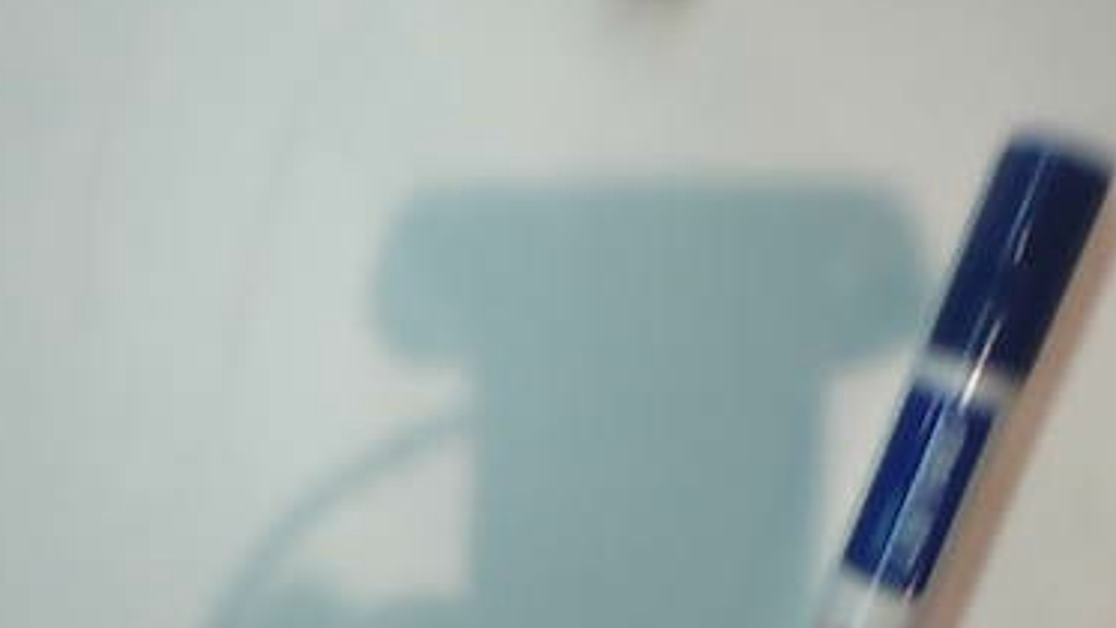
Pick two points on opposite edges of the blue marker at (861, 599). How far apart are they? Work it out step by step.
Physical size ≈ 1.3 cm
Edge pixels: (830, 587), (913, 621)
Apparent size = √((913 - 830)² + (621 - 587)²) = 90 px
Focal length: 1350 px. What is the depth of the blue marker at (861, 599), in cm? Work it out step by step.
Depth = focal length · physical size / apparent size = 1350 · 1.3 / 90 = 19.5 cm
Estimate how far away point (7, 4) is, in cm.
24.3
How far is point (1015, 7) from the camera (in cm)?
19.9
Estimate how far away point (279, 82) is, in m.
0.23
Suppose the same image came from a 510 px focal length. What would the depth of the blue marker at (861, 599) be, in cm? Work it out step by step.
Depth = focal length · physical size / apparent size = 510 · 1.3 / 90 = 7.4 cm
